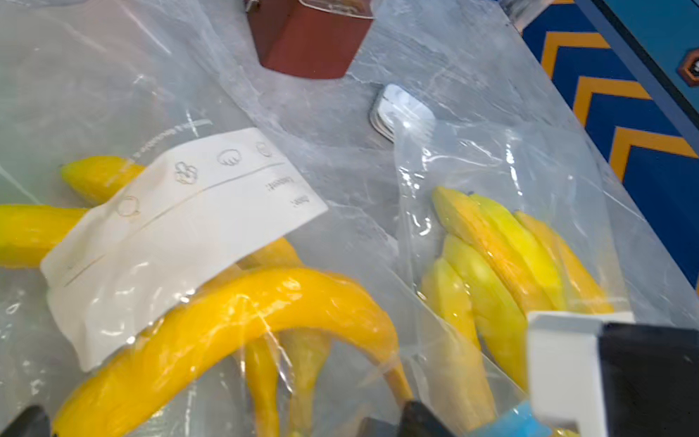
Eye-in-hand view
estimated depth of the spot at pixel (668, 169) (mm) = 695
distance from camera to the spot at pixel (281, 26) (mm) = 389
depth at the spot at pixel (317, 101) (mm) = 428
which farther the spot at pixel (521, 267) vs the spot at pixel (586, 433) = spot at pixel (521, 267)
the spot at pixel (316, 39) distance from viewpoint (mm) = 402
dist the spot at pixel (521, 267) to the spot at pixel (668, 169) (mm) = 386
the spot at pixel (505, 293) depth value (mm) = 391
